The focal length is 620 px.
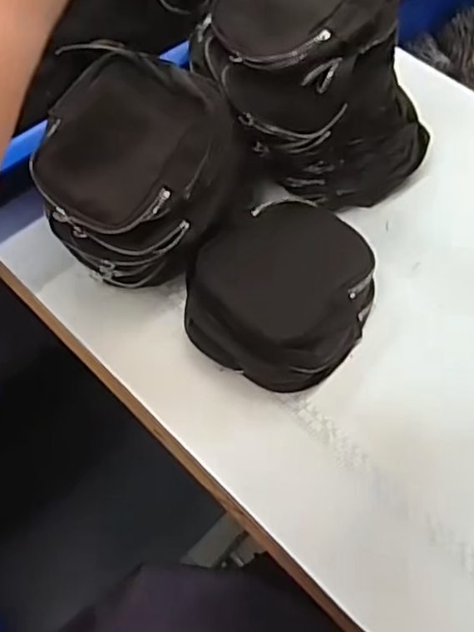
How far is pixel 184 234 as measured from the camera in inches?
19.96

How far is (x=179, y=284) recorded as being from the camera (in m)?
0.56

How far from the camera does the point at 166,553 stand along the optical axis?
109.5cm

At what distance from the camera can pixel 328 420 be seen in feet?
1.67

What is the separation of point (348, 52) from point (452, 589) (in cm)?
41.1

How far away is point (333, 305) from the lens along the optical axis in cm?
51.4

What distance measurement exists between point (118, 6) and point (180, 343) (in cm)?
34.1

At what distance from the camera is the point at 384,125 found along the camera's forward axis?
604 millimetres

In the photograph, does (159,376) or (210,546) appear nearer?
(159,376)

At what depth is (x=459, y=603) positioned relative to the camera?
0.45 m

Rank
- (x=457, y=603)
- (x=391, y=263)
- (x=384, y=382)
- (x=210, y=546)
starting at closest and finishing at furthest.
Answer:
(x=457, y=603), (x=384, y=382), (x=391, y=263), (x=210, y=546)

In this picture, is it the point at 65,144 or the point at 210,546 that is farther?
the point at 210,546

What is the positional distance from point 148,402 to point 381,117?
342mm

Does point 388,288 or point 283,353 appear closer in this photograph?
point 283,353

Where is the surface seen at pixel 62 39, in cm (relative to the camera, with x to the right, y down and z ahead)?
(-16.4, -25.7, 56.8)

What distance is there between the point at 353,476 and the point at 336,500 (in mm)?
23

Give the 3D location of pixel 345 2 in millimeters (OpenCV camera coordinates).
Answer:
(84, -249, 502)

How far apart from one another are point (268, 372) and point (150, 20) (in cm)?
38.7

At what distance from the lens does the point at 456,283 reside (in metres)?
0.60

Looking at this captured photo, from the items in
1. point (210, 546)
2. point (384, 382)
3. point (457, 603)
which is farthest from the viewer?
point (210, 546)

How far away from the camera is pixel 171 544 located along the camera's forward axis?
1.10 meters

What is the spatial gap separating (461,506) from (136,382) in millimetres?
273

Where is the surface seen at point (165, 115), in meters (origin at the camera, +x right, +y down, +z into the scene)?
(-0.060, -0.164, 0.504)
